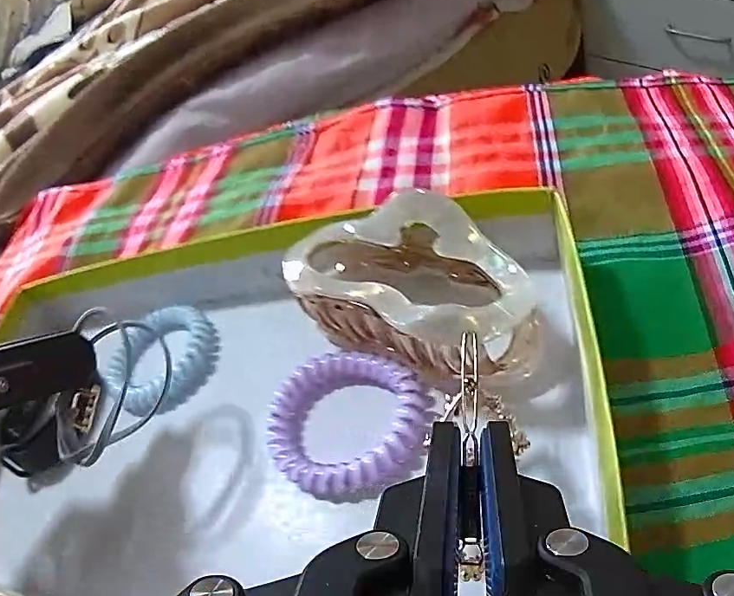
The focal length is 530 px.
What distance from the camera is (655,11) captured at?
1.973 feet

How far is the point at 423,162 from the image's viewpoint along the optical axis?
0.816 ft

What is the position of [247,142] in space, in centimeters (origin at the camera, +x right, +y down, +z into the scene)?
(-7.8, -9.7, 32.2)

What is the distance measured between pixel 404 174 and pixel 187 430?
0.148 meters

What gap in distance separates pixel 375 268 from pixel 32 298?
0.682 feet

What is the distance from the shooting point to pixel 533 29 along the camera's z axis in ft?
2.253

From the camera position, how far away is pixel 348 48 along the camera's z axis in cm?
53.0

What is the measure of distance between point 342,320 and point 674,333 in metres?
0.111

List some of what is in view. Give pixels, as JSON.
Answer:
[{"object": "gold chain earring", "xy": [469, 366]}, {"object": "blue coil hair tie", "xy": [183, 331]}, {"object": "purple coil hair tie", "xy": [339, 417]}, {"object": "thin grey-blue bangle", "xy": [122, 409]}]

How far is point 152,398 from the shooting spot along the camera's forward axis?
0.203m

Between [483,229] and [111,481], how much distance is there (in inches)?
6.85

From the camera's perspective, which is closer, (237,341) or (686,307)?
(686,307)

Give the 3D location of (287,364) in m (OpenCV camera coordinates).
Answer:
(-0.030, 0.024, 0.196)

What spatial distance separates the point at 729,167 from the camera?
19.2cm

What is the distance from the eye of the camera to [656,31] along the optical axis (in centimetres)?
62.1

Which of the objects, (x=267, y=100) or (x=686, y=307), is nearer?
(x=686, y=307)

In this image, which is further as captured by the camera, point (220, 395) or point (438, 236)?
point (220, 395)

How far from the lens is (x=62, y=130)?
483 millimetres
